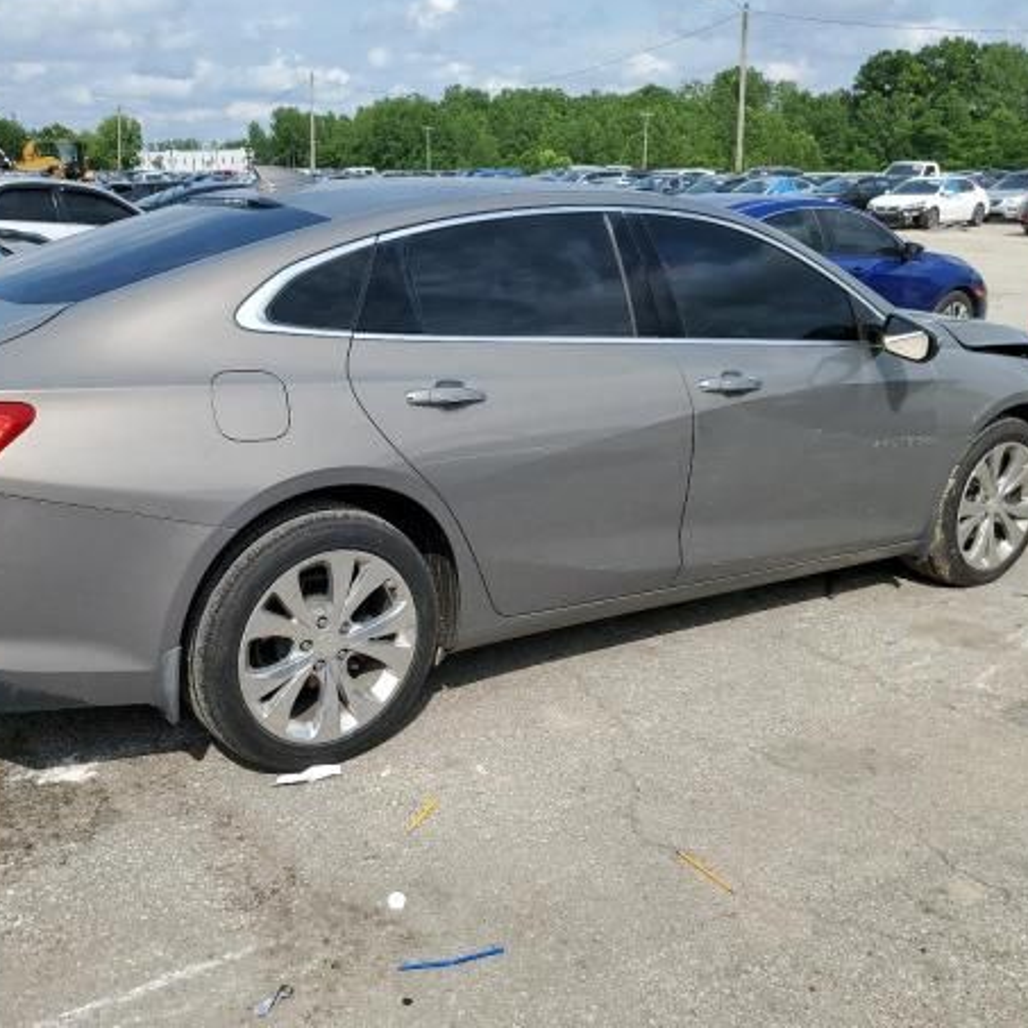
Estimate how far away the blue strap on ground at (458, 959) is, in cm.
277.3
